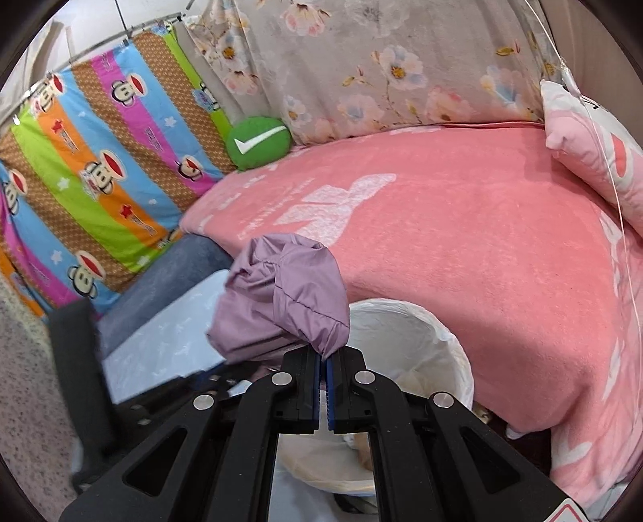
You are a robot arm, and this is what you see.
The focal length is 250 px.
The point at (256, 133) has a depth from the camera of 44.0 inches.
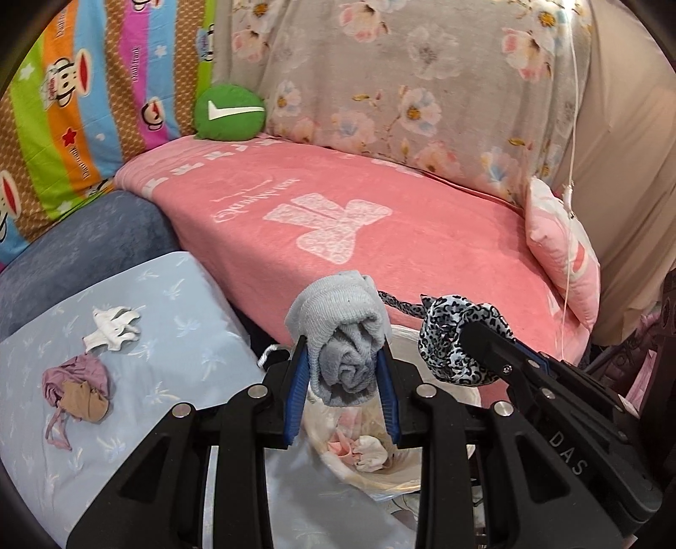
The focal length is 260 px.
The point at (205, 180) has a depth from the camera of 25.0 inches.
